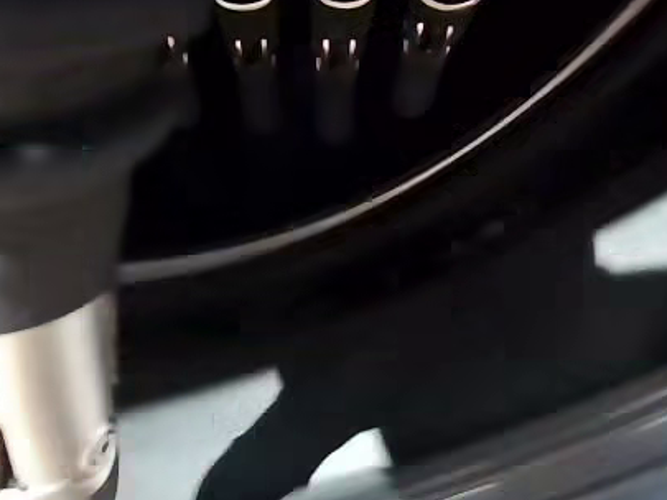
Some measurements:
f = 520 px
Operator: Please tell me the depth of the surface at x=193, y=17 as seen from the camera.
(A) 3.5 cm
(B) 6.1 cm
Robot: B
Operator: Kindly provide the distance between the surface at x=10, y=324 and the surface at x=35, y=453.
(A) 2.5 cm
(B) 1.2 cm
Robot: A
Operator: Please tell me the depth of the surface at x=41, y=359 as seen from the camera.
(A) 1.3 cm
(B) 2.2 cm
(C) 6.4 cm
(D) 3.8 cm
Robot: C
Operator: Straight-line distance, the surface at x=61, y=441 to the surface at x=41, y=359 in centimetres?
Robot: 1.8 cm
Operator: How far does the surface at x=61, y=441 lie from the point of view of this shot?
(A) 3.7 cm
(B) 7.4 cm
(C) 1.8 cm
(D) 0.9 cm
Robot: B
